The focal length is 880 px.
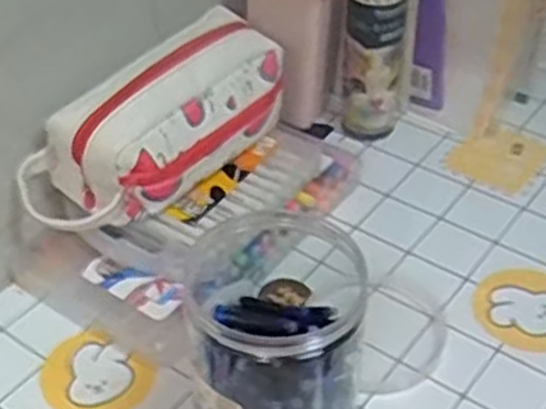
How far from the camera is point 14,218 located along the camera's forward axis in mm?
649

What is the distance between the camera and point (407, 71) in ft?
2.647

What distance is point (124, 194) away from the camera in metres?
0.612

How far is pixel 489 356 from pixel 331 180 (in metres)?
0.203

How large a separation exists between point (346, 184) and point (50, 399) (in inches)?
12.12

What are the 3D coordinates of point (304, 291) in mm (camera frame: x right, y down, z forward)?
(23, 66, 661)

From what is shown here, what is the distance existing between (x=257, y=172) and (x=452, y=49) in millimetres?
217

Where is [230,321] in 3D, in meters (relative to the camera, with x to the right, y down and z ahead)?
(-0.026, 0.071, 0.529)

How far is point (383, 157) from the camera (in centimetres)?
78.9

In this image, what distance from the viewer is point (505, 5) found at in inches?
29.88

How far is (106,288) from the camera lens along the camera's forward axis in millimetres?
630

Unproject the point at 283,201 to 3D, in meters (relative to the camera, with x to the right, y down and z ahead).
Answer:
(0.008, -0.002, 0.689)

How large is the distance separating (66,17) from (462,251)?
35.0 centimetres

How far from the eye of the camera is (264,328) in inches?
20.48

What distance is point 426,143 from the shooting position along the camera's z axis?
81.1 centimetres

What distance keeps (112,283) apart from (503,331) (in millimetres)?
283

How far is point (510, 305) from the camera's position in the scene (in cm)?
65.6

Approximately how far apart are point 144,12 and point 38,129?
5.12 inches
